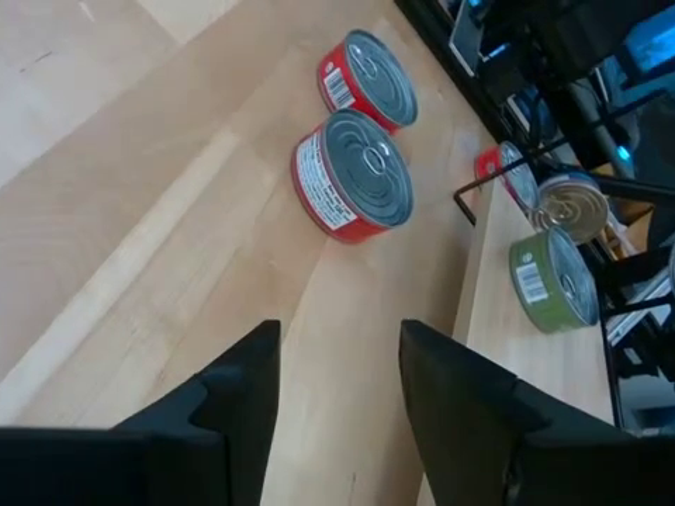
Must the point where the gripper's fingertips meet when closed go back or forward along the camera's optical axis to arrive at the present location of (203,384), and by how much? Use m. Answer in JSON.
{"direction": "back", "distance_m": 0.044}

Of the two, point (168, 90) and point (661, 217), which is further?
point (661, 217)

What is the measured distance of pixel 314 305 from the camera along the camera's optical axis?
0.268 metres

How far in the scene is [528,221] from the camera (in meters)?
0.450

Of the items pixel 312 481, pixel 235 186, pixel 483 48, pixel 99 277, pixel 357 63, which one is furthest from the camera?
pixel 483 48

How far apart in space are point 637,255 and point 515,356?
20.00 inches

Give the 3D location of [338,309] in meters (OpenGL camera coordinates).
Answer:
(0.000, -0.035, -0.282)

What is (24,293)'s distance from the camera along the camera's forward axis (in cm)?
16.0

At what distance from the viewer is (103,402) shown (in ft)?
0.548

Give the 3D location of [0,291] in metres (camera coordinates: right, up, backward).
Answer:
(-0.122, -0.014, -0.155)

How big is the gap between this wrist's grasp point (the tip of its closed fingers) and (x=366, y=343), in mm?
184

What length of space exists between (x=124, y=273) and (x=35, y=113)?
0.260 ft

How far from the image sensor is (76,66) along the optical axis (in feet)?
0.684

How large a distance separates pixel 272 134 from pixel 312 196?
51 millimetres

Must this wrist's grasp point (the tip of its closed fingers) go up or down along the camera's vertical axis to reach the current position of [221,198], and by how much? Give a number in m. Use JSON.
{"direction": "up", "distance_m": 0.050}

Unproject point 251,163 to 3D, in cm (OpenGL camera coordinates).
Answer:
(-5.2, 5.3, -27.1)

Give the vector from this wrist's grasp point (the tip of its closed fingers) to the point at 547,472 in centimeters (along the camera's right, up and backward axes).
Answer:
(2.3, -0.6, 5.5)

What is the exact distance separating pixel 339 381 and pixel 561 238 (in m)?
0.242

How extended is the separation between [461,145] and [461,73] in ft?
0.371

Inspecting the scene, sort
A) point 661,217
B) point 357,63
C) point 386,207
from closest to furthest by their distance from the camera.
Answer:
point 386,207
point 357,63
point 661,217

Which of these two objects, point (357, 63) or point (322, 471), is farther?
point (357, 63)

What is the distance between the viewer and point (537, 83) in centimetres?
59.4

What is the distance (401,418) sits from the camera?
0.288 meters

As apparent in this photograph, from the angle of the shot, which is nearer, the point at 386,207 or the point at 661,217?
the point at 386,207

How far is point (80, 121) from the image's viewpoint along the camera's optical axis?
7.89 inches

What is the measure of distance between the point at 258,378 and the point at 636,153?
97.7 cm

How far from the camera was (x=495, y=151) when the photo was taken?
20.41 inches
